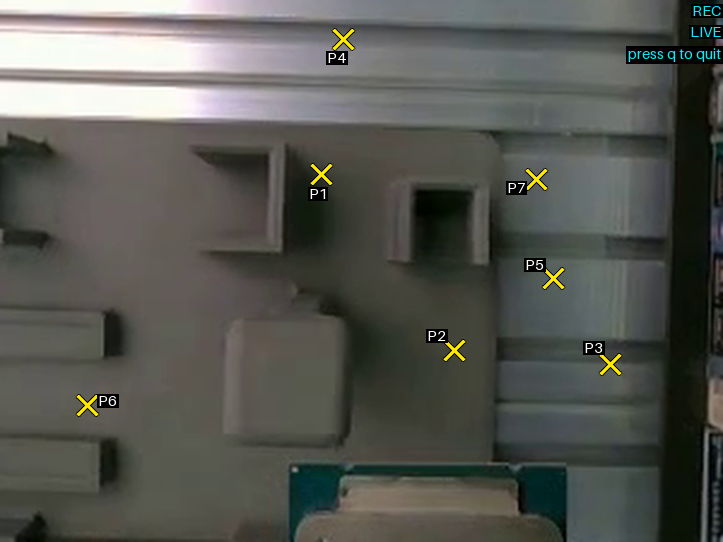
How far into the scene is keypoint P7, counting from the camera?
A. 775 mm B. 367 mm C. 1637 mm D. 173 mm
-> B
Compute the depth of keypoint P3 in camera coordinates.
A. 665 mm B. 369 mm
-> B
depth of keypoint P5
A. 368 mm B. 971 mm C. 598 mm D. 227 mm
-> A
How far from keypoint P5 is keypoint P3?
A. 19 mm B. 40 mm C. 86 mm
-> B
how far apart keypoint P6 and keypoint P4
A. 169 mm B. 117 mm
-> A
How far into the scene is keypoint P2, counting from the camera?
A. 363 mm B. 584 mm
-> A
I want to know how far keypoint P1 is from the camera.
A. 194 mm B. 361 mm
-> B
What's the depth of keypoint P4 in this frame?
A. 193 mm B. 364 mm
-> B
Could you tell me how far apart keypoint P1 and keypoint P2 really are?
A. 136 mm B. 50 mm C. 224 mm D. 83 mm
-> D
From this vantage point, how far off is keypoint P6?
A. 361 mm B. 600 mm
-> A
